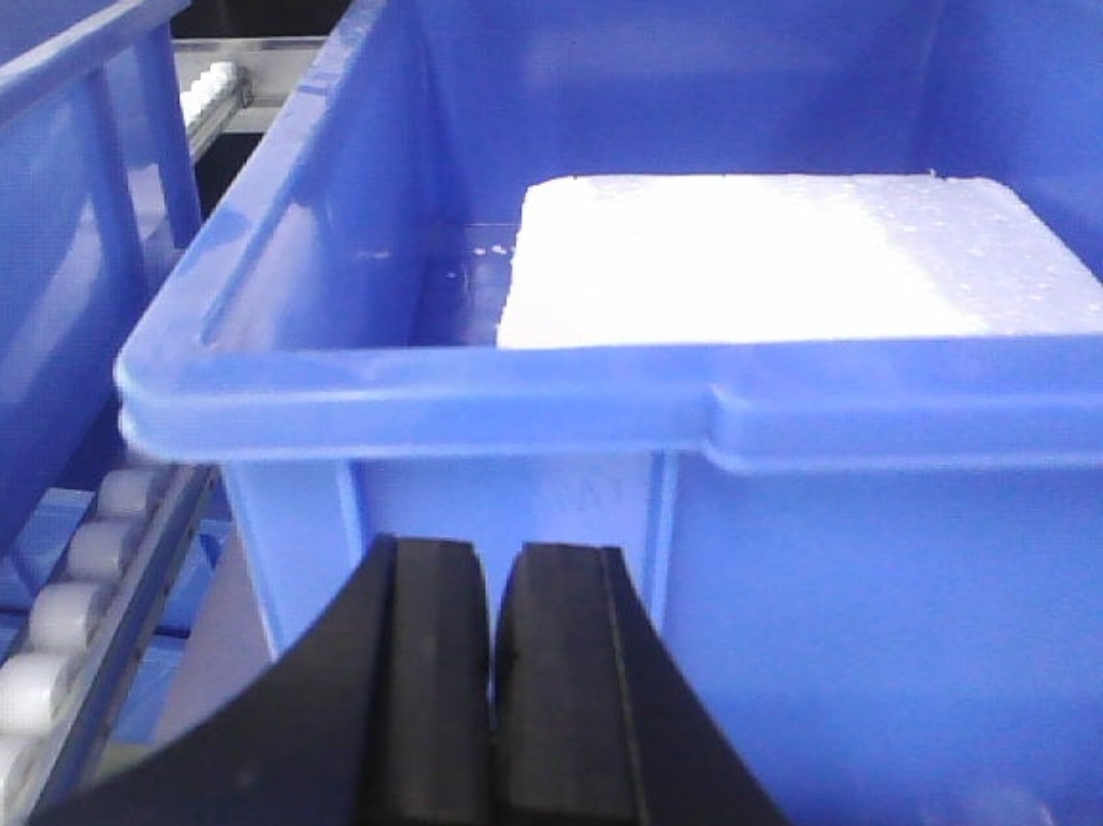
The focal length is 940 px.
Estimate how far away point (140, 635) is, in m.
0.391
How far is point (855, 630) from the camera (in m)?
0.224
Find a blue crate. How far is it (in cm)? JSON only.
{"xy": [645, 406], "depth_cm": 17.5}
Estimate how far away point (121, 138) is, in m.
0.466
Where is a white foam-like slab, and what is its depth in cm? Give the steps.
Position in the image: (798, 260)
Endpoints: (514, 262), (1074, 255)
Apparent span = sqrt((1074 - 514)**2 + (262 - 255)**2) = 560 px
Physical span ~ 24.4 cm
Depth = focal length * physical span / apparent span = 940 * 24.4 / 560 = 41.0 cm
